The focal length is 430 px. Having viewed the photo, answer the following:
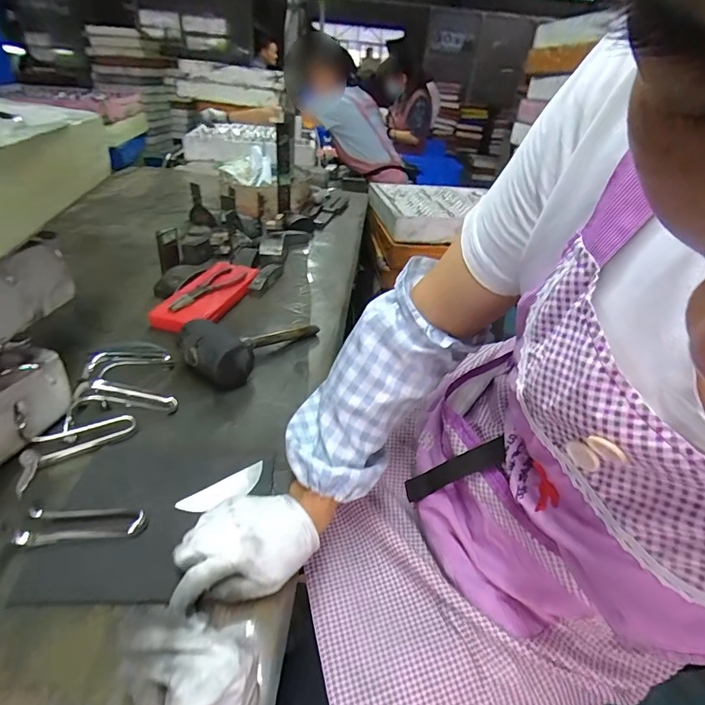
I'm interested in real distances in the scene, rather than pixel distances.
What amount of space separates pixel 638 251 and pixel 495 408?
27.5cm

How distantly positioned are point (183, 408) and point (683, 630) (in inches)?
21.36

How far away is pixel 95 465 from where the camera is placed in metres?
0.491

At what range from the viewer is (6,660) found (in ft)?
1.081

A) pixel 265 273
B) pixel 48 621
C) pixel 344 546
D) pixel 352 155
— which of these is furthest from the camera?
pixel 352 155

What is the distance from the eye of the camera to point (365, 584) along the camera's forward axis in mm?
470

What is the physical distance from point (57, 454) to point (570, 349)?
0.539 metres

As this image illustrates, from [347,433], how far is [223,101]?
2.480m

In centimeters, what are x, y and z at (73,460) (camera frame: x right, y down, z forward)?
(-32.3, 12.5, 49.8)

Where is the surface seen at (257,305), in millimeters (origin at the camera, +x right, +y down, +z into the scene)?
(-191, -96, 867)

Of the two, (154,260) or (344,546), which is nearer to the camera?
(344,546)

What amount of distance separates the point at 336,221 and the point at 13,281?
1.117 metres

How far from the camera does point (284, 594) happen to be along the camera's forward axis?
0.389 metres

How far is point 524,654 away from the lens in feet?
1.301

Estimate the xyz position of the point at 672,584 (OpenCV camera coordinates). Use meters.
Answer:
(0.162, 0.117, 0.217)

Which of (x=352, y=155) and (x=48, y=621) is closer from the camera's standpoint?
(x=48, y=621)

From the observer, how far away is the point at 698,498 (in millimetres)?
205

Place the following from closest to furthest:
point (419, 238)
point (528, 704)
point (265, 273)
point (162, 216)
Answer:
point (528, 704), point (265, 273), point (162, 216), point (419, 238)

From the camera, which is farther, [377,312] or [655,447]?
[377,312]

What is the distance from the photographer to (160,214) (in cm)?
136.0

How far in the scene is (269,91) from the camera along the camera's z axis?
2451mm

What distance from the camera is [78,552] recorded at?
39.3 centimetres

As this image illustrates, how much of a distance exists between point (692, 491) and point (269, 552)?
1.033 ft
